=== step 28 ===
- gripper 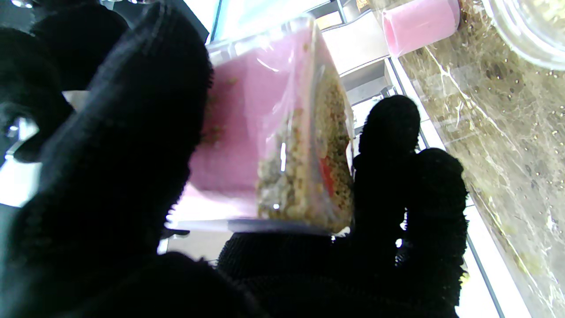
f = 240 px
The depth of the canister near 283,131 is 2.9 in.
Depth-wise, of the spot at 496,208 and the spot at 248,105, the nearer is the spot at 248,105.
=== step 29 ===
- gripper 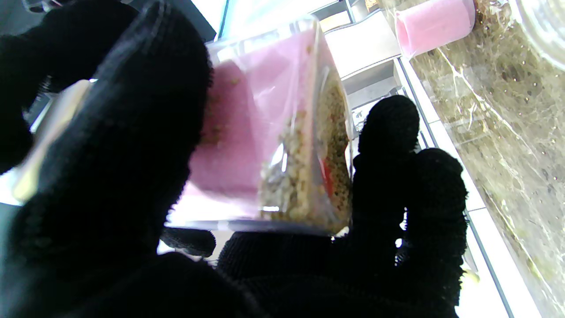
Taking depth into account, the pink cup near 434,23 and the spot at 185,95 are 13.3 in apart.
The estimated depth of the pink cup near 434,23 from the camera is 11.4 in.
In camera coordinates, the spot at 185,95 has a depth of 2.6 in.
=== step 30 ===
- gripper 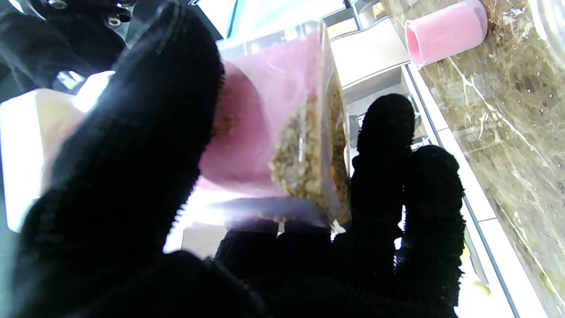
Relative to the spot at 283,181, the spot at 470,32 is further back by 8.1 in.
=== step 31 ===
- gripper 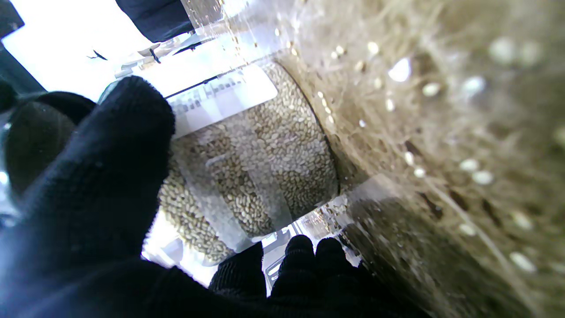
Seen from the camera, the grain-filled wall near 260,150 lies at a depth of 3.6 in.
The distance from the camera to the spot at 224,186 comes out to 3.5 in.
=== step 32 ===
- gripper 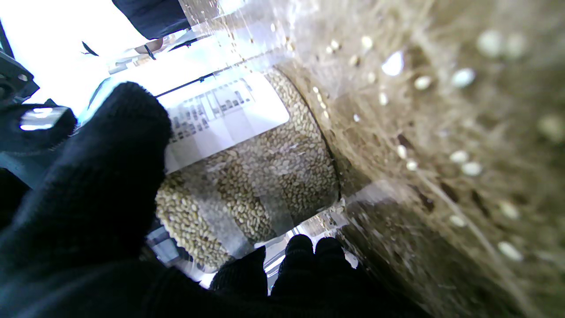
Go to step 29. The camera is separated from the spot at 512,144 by 11.8 in.
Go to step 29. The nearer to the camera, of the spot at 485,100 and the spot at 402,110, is the spot at 402,110.
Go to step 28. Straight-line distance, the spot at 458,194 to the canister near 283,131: 2.7 in.
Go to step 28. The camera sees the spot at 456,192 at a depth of 3.5 in.
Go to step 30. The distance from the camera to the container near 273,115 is 3.2 in.
